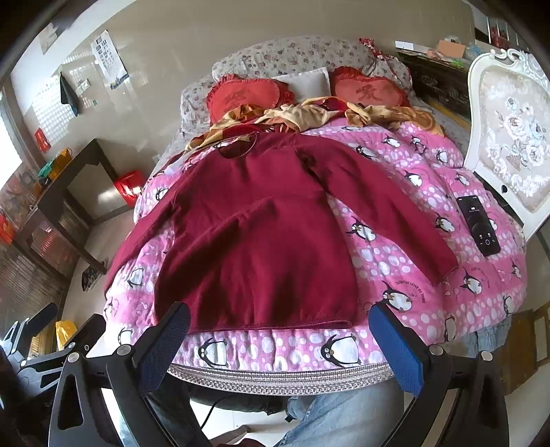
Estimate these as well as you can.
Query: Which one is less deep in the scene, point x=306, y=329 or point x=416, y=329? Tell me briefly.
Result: Between point x=306, y=329 and point x=416, y=329, the one more in the foreground is point x=416, y=329.
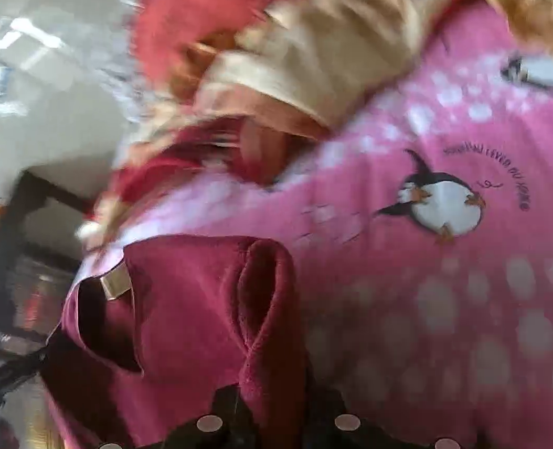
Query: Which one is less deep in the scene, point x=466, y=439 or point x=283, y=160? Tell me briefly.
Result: Between point x=466, y=439 and point x=283, y=160, the one more in the foreground is point x=466, y=439.
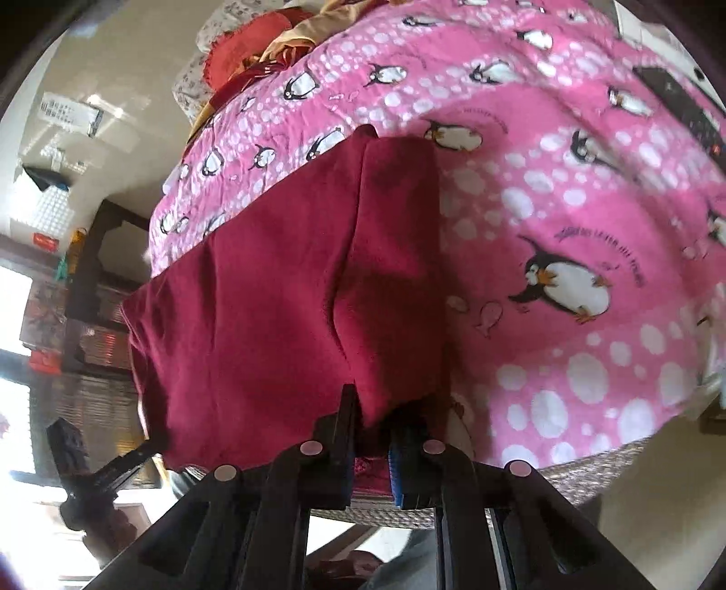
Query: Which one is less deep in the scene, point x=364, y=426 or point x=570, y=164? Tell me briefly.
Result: Between point x=364, y=426 and point x=570, y=164, the one more in the foreground is point x=364, y=426.
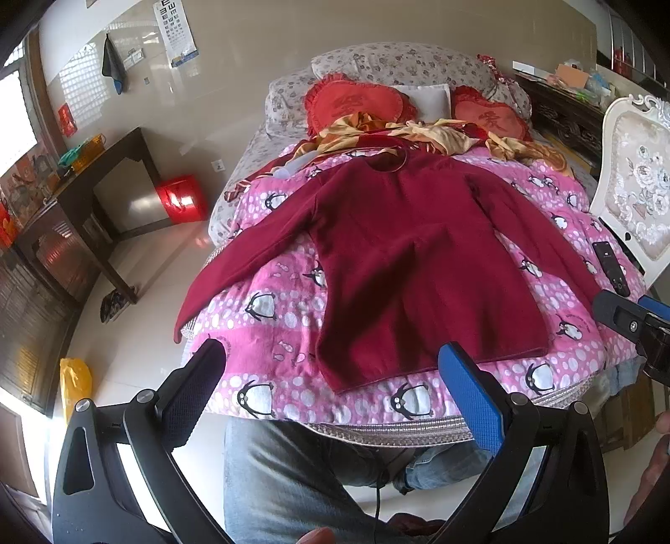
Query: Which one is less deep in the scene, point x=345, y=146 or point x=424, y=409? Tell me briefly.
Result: Between point x=345, y=146 and point x=424, y=409, the one more in the foreground is point x=424, y=409.
